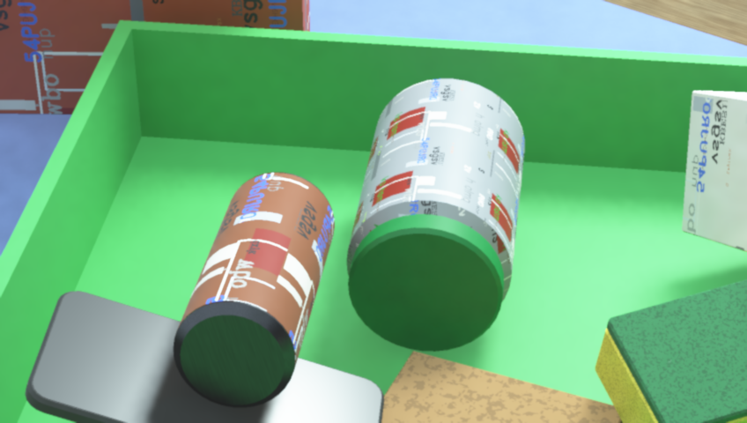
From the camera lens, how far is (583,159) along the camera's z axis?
1006 millimetres

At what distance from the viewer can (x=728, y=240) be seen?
871 millimetres

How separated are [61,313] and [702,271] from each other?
1.133 feet

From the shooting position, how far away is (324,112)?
3.313 ft

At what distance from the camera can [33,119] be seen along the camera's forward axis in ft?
3.468

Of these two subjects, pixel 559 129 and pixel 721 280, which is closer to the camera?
pixel 721 280

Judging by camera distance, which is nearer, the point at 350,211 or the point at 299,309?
the point at 299,309

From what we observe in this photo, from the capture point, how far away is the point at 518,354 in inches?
34.25

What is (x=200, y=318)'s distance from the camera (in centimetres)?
74.1

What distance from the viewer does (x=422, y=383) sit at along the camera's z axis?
820 millimetres

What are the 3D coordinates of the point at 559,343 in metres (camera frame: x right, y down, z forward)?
(0.093, 0.066, 0.877)

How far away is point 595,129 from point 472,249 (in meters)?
0.196

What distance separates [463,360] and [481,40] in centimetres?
32.6

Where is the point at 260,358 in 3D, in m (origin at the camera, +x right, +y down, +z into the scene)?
(-0.048, 0.062, 0.745)

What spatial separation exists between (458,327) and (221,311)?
15.7 cm

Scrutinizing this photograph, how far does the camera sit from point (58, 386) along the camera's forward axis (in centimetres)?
74.2

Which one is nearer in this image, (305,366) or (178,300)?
(305,366)
